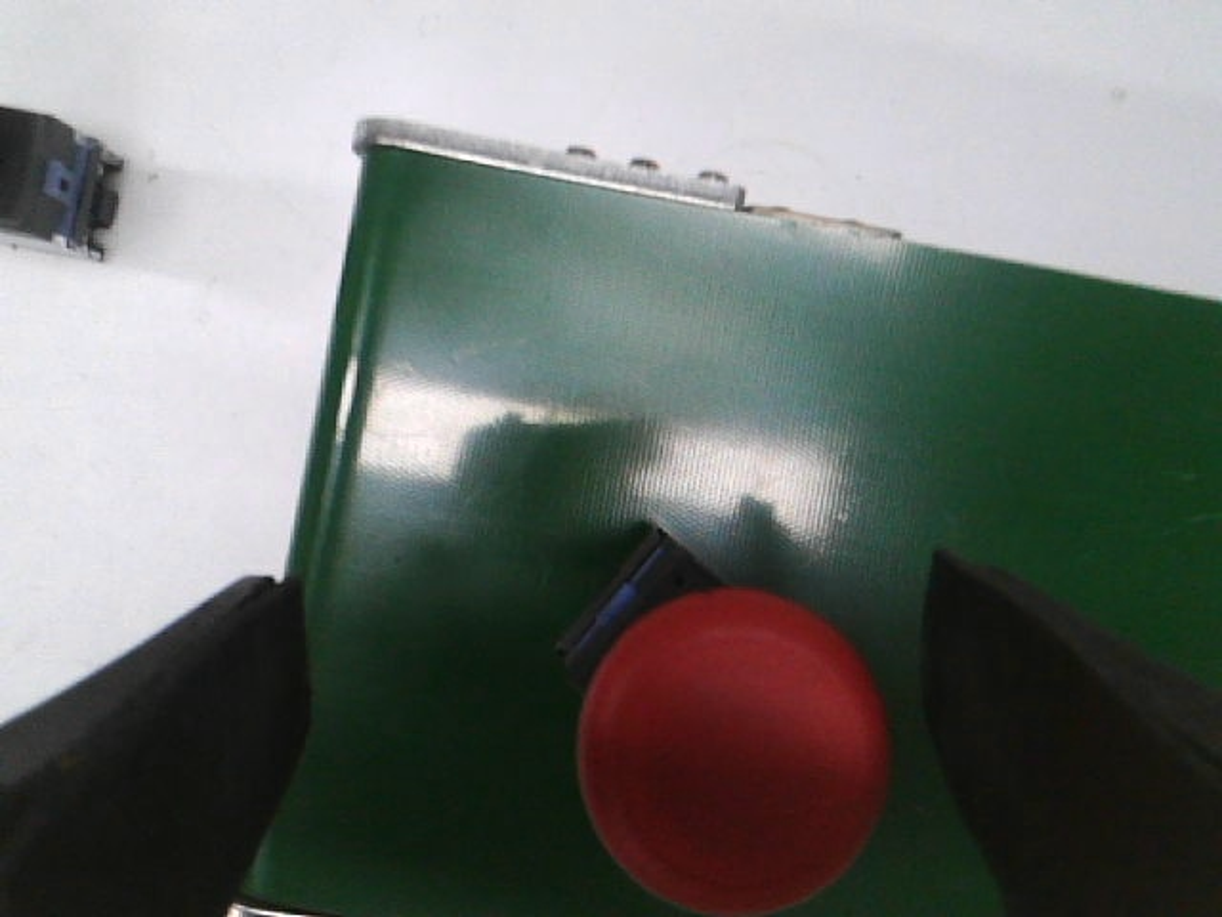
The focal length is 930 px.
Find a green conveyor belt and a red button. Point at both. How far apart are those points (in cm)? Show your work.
Green conveyor belt: pixel (764, 421), depth: about 18.9 cm
Red button: pixel (736, 747), depth: about 11.1 cm
Gap in the image plane: about 4.1 cm
Depth gap = 18.9 - 11.1 = 7.8 cm
Straight-line distance = sqrt(gap in the image plane^2 + depth gap^2) = sqrt(4.1^2 + 7.8^2) = 8.8 cm
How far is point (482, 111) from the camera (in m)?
0.259
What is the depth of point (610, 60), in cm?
26.0
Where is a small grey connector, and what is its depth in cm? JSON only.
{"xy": [58, 180], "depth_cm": 23.0}
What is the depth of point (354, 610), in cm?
18.5
